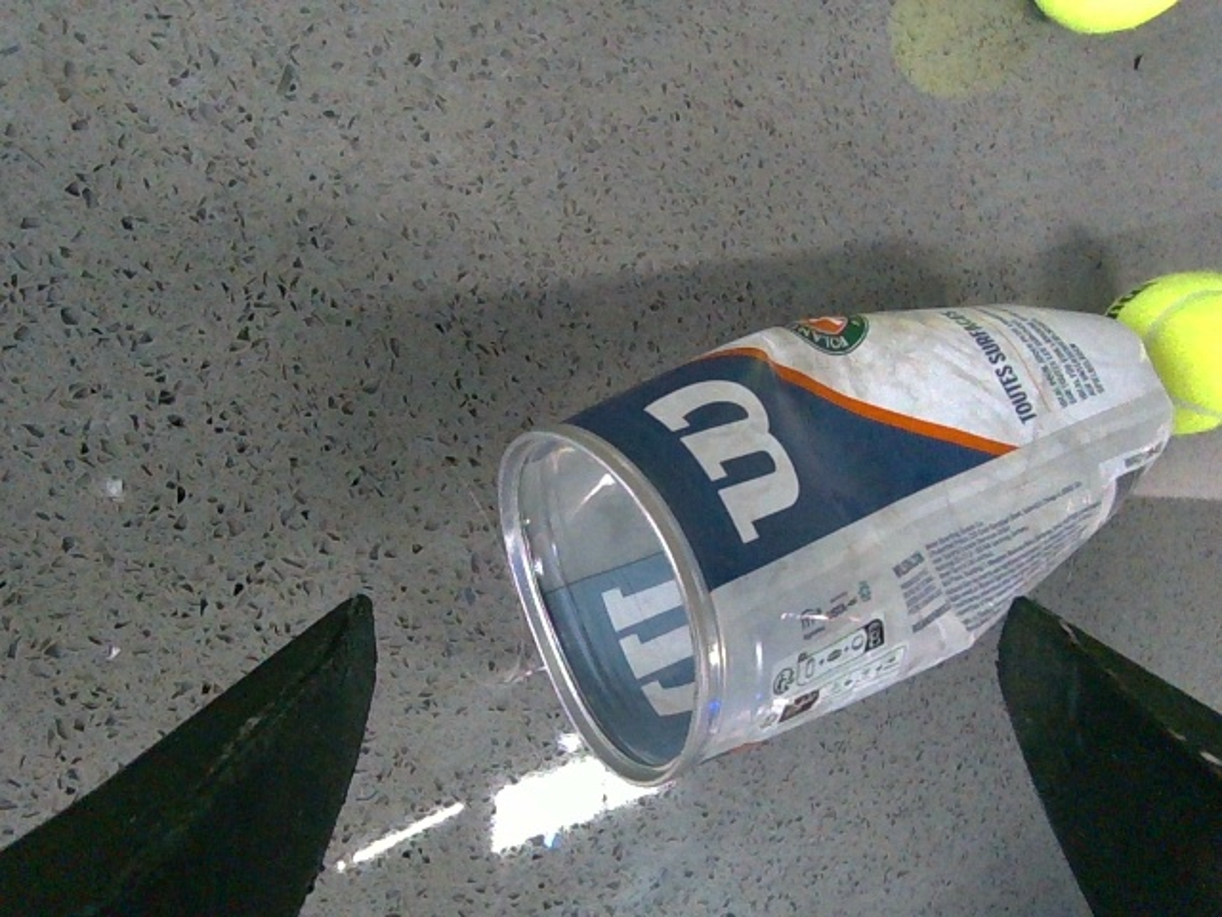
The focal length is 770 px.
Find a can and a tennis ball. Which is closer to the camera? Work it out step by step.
Can: at (795, 520), depth: about 13.7 cm
Tennis ball: at (1173, 310), depth: about 29.4 cm
Compare the depths: 13.7 < 29.4
Closer to the camera: can
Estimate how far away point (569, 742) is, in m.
0.200
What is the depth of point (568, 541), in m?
0.176
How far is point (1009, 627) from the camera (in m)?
0.100
